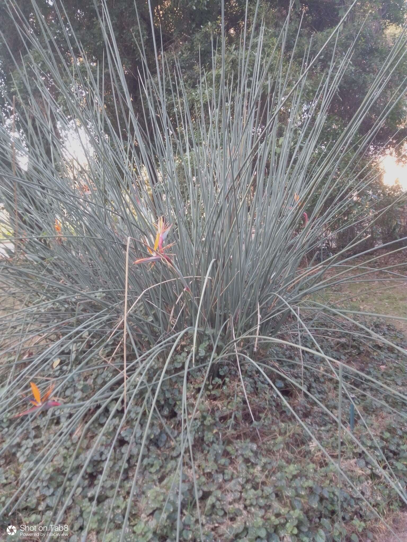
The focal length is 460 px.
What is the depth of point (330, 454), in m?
2.007
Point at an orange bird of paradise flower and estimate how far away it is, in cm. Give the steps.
Position in the image: (158, 245)
Edges: (151, 266), (163, 218)
Apparent span = sqrt((163 - 151)^2 + (266 - 218)^2) = 49 px
True span ≈ 17.0 cm
Distance from the camera = focal length * true span / apparent span = 460 * 17.0 / 49 = 159.6 cm
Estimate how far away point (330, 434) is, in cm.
209.4
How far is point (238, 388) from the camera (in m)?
2.087
